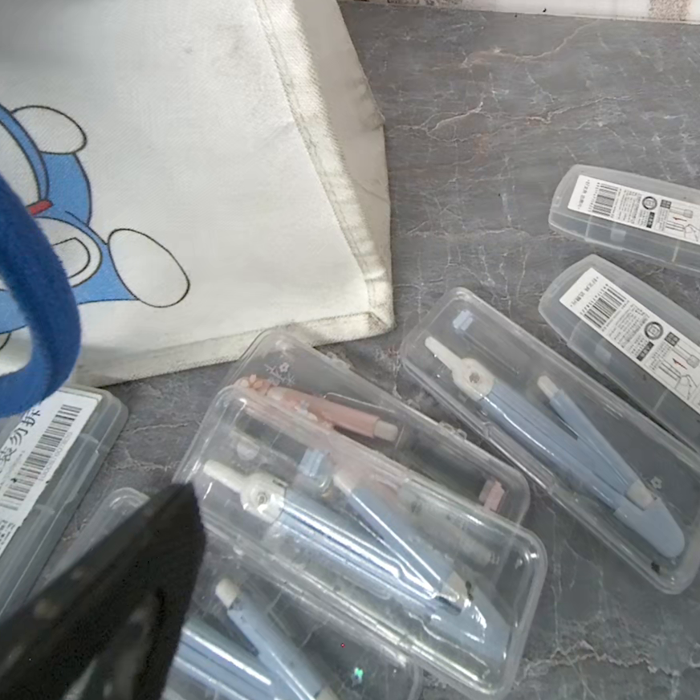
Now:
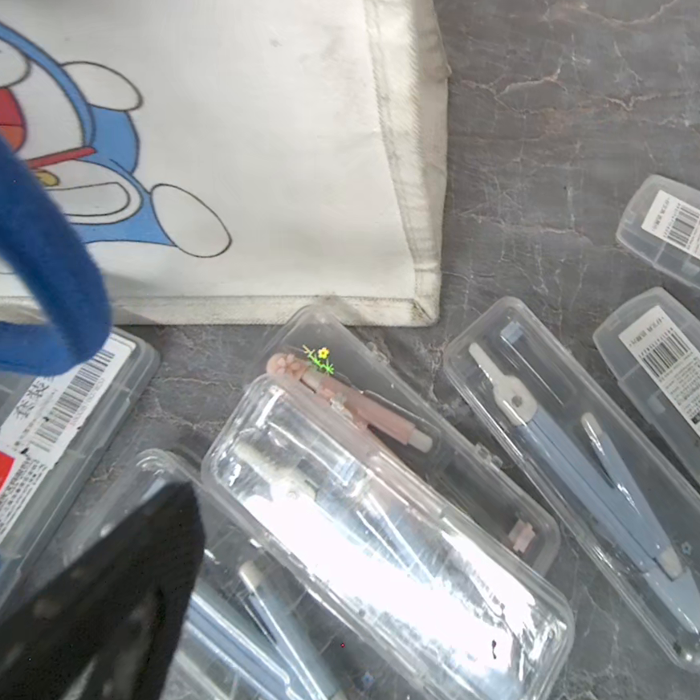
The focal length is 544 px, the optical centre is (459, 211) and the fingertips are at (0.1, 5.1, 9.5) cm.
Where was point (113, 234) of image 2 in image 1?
[79, 296]
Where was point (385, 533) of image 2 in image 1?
[355, 511]
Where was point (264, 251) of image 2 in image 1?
[221, 288]
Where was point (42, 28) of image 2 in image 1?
out of view
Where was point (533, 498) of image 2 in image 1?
[500, 460]
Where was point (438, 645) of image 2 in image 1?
[416, 604]
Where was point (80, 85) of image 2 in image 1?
[30, 131]
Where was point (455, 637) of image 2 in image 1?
[433, 596]
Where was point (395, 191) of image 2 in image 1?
[322, 186]
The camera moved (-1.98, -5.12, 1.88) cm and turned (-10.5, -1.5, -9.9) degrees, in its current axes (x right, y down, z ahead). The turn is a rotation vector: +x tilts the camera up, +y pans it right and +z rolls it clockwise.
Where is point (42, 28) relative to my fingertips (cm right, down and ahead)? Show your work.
Same point in image 1: out of view, so can't triangulate
Estimated depth ≈ 13.6 cm
Right of the camera ≈ -10.5 cm
Down from the camera ≈ -4.3 cm
Offset = (right, down, depth) − fingertips = (-10.5, -4.3, 13.6) − (0.1, 5.1, 9.5) = (-10.6, -9.4, 4.1) cm
Between the fingers? no
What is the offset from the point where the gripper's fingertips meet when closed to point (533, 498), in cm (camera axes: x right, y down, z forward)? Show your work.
Same point in image 1: (500, 460)
Lens distortion: small
Corrected for the turn = (500, 460) rotated by (10.5, 1.5, 9.9) degrees = (479, 352)
Disparity in y = 352 − 498 = -146 px
Pixels from centre = 352 − 211 = 141 px
Depth = (focal length × move down − pixels from centre × move ahead) / disparity = (544 × (-5.12) − 141 × 1.88) / (-146) = (-2785.28 − 265.08) / (-146) = -3050.36 / (-146) = 20.9 cm
Right of the camera ≈ 2.8 cm
Down from the camera ≈ 10.4 cm
Offset = (right, down, depth) − fingertips = (2.8, 10.4, 20.9) − (0.1, 5.1, 9.5) = (2.7, 5.3, 11.4) cm
Between the fingers? no
